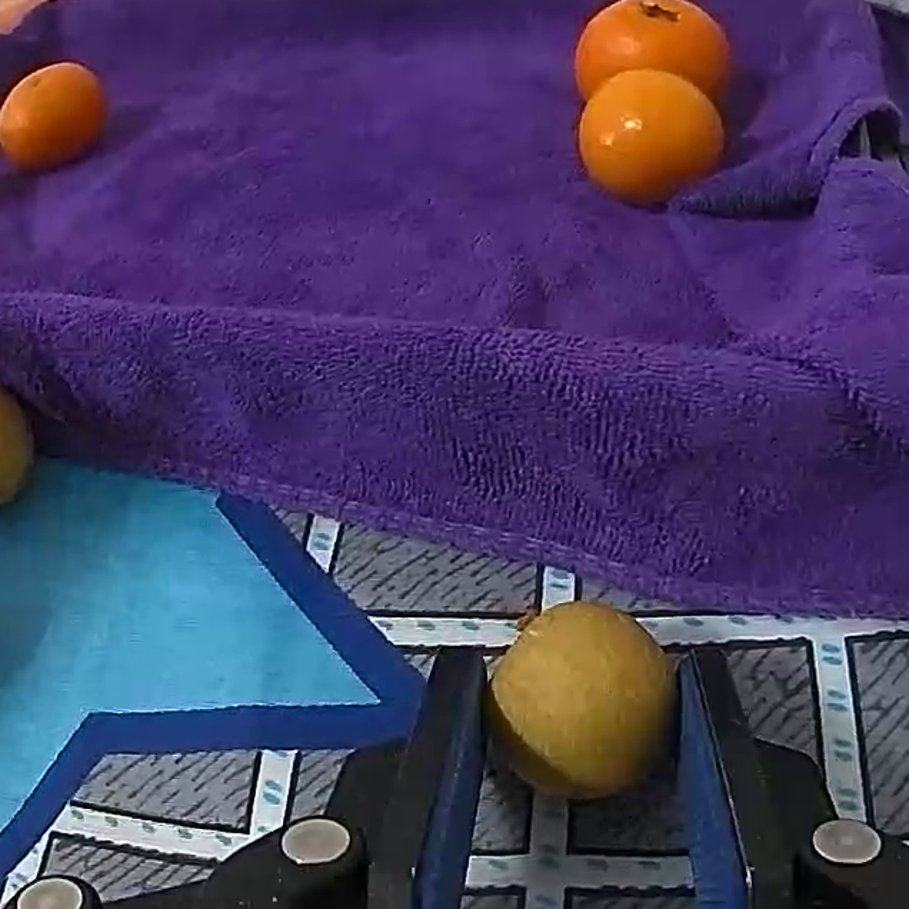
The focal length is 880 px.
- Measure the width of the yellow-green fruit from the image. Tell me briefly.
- About 2.5 centimeters across.
